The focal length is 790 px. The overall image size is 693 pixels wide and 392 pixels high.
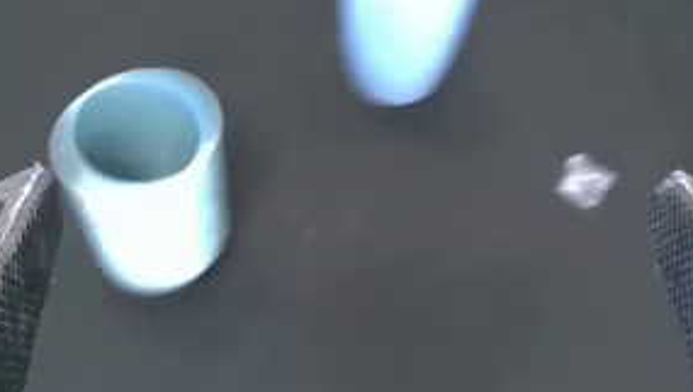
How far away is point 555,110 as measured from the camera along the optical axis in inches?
20.00

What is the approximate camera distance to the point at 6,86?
0.51 m

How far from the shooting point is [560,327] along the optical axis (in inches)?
16.56

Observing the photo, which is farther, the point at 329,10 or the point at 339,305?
the point at 329,10

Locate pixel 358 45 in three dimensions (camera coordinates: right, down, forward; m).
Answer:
(0.006, -0.088, 0.471)

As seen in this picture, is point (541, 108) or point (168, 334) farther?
point (541, 108)

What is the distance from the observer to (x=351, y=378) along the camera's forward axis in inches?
15.58

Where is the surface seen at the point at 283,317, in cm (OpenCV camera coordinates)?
(-3.4, 6.5, 41.5)

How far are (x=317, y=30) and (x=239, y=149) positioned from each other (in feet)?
0.38

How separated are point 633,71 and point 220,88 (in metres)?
0.27

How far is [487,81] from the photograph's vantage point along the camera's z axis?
0.52 metres

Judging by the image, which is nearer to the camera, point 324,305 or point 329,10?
point 324,305

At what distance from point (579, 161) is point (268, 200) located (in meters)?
0.19

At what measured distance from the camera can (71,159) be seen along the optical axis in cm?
34.9

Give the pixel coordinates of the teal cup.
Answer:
(147, 181)

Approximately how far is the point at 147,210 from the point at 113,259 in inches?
2.26

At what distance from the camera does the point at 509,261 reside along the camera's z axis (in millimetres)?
443

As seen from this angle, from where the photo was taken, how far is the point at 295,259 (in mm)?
437
